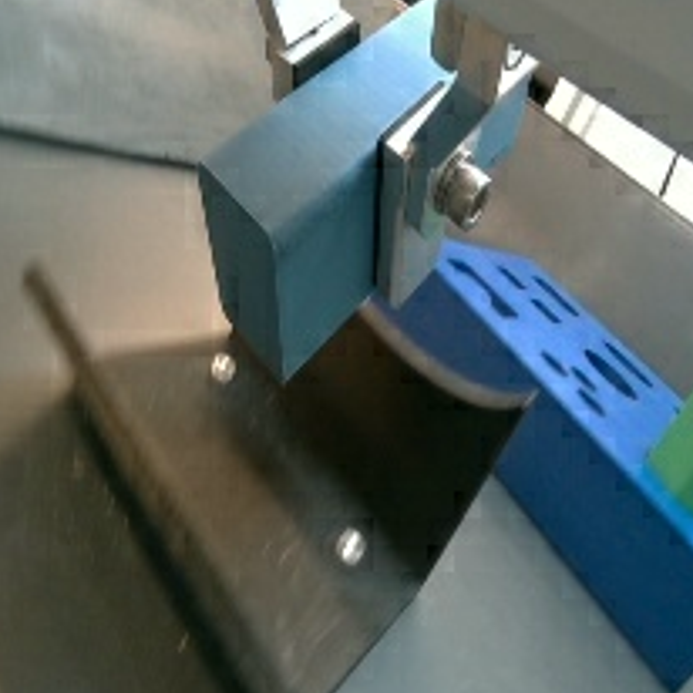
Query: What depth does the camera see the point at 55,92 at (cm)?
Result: Around 28.9 centimeters.
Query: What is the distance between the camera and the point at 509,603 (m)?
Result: Estimated at 0.232 meters.
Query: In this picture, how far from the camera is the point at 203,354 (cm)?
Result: Roughly 22.2 centimeters.
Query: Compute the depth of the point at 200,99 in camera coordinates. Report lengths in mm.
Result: Somewhere near 376 millimeters.
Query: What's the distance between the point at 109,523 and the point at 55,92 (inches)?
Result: Straight line: 8.6 inches.
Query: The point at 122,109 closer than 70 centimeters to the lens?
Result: yes
